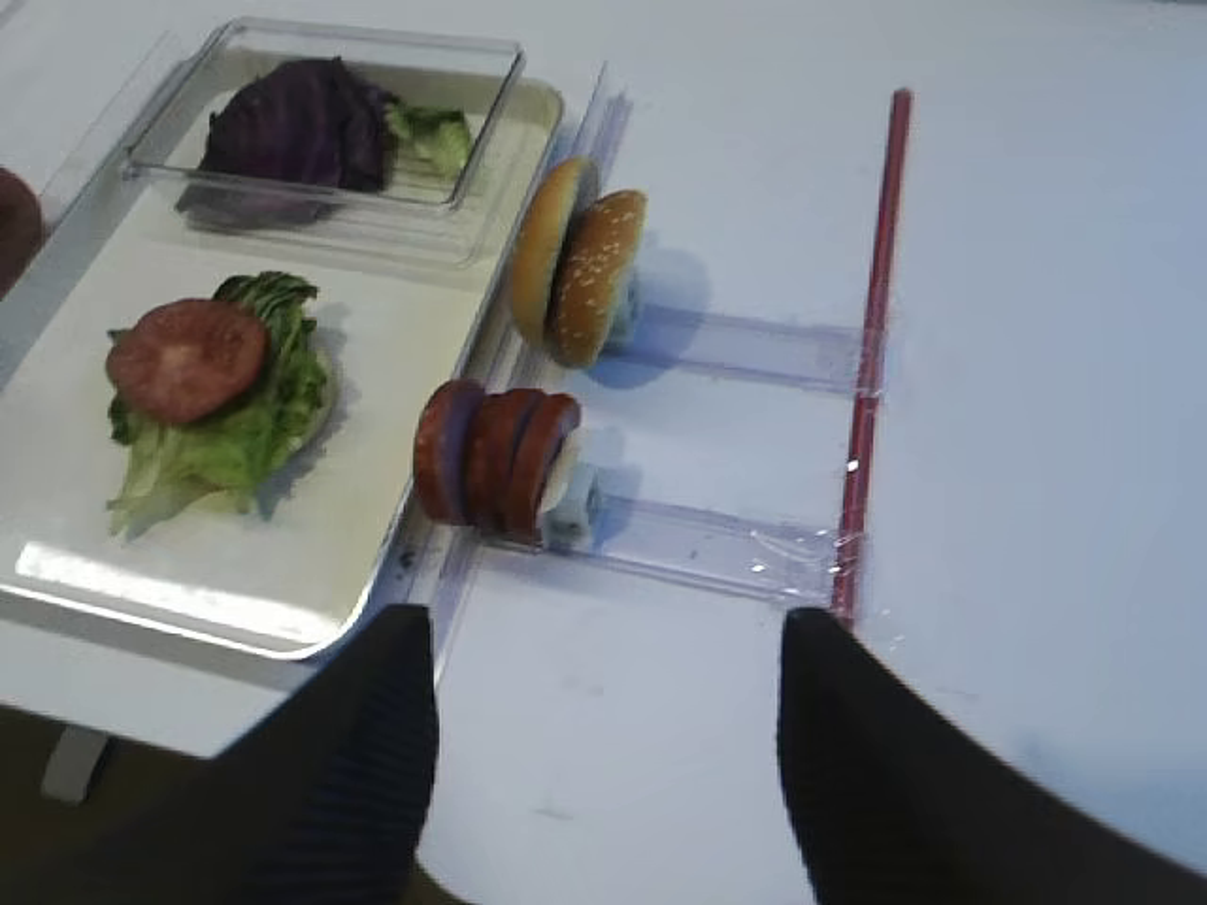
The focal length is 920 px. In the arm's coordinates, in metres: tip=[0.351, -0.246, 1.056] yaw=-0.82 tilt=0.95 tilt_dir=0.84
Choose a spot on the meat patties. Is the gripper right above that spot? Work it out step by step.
Meat patties: pixel (496, 455)
Where the gripper would land: (681, 893)
Gap right in the image: about -0.065 m
Gap up in the image: about 0.149 m
Image right, in the arm's axes = (cos(yaw), sin(yaw)) = (cos(-0.82), sin(-0.82)) = (0.682, -0.731)
Image up, in the arm's axes = (-sin(yaw), cos(yaw)) = (0.731, 0.682)
Move = gap right * image right + gap up * image up = -0.065 * (0.682, -0.731) + 0.149 * (0.731, 0.682) = (0.065, 0.149) m
Goal = tip + move = (0.351, -0.246) + (0.065, 0.149) = (0.416, -0.097) m
Length of the move = sqrt(0.065^2 + 0.149^2) = 0.163 m
Lined up (within 0.02 m)? 0.163 >= 0.02, so no
